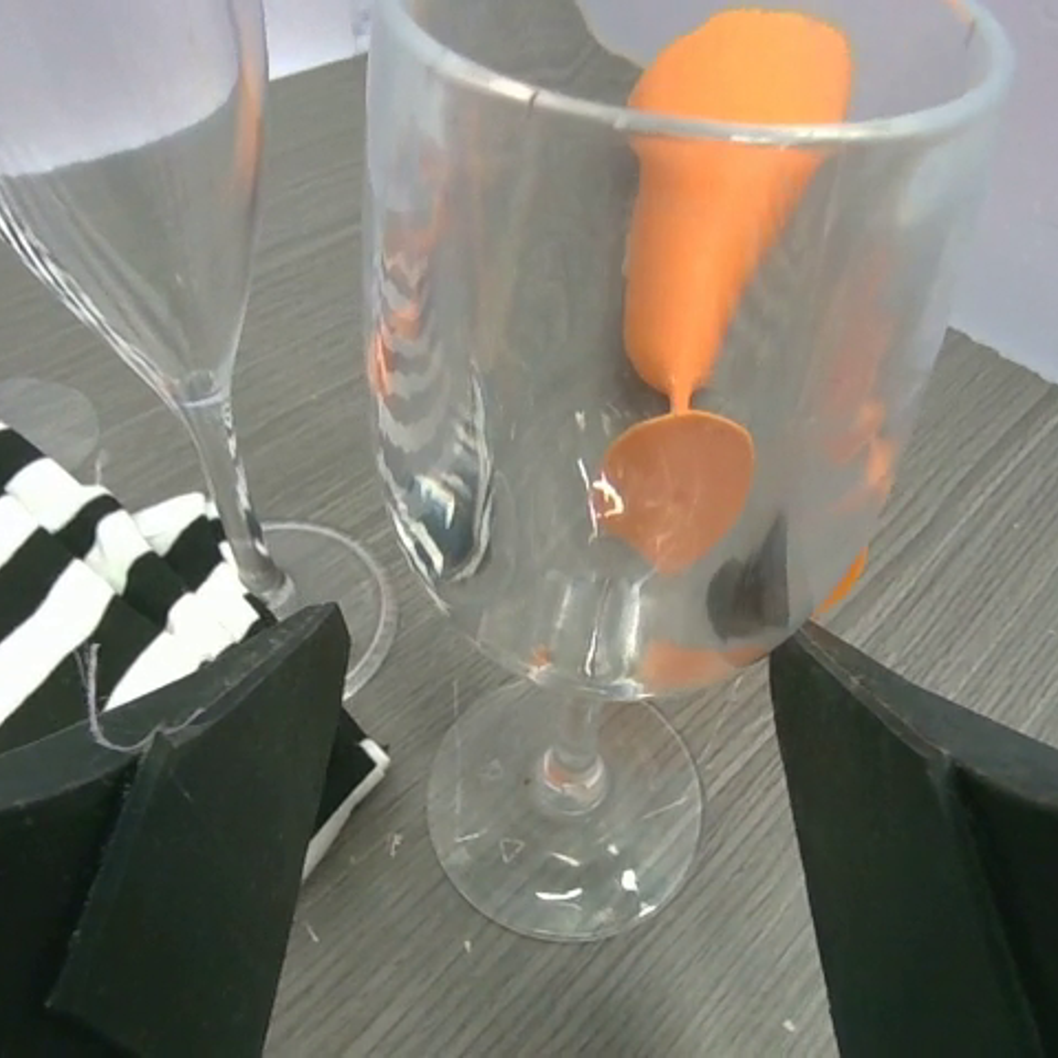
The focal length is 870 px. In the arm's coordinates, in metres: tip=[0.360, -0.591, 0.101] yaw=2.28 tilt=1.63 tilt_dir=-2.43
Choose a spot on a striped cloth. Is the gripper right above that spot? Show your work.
Striped cloth: at (27, 605)
Spot straight below the gripper: (532, 824)
Error right in the image ≈ -0.133 m
Error up in the image ≈ 0.049 m
Image right, in the arm's axes = (cos(yaw), sin(yaw)) = (cos(2.28), sin(2.28)) = (-0.651, 0.759)
Image up, in the arm's axes = (-sin(yaw), cos(yaw)) = (-0.759, -0.651)
Move = error right × image right + error up × image up = -0.133 × (-0.651, 0.759) + 0.049 × (-0.759, -0.651) = (0.049, -0.133) m
Goal = tip + move = (0.360, -0.591) + (0.049, -0.133) = (0.409, -0.724) m
Length of the move = √(0.049² + (-0.133)²) = 0.142 m
Lined up (within 0.02 m)? 0.142 ≥ 0.02, so no
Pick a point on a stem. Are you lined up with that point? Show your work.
Stem: at (208, 419)
Spot straight below the gripper: (532, 824)
Error right in the image ≈ -0.073 m
Error up in the image ≈ 0.051 m
Image right, in the arm's axes = (cos(yaw), sin(yaw)) = (cos(2.28), sin(2.28)) = (-0.651, 0.759)
Image up, in the arm's axes = (-sin(yaw), cos(yaw)) = (-0.759, -0.651)
Move = error right × image right + error up × image up = -0.073 × (-0.651, 0.759) + 0.051 × (-0.759, -0.651) = (0.009, -0.089) m
Goal = tip + move = (0.360, -0.591) + (0.009, -0.089) = (0.369, -0.680) m
Length of the move = √(0.009² + (-0.089)²) = 0.089 m
Lined up (within 0.02 m)? 0.089 ≥ 0.02, so no
